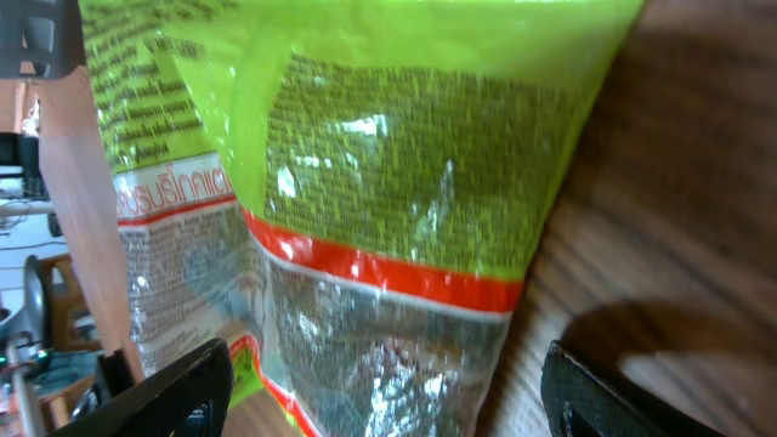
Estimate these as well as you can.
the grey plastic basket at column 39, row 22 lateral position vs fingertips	left 20 cm
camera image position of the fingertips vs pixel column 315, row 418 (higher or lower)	higher
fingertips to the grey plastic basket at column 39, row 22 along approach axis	18 cm
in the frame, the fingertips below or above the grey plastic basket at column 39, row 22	below
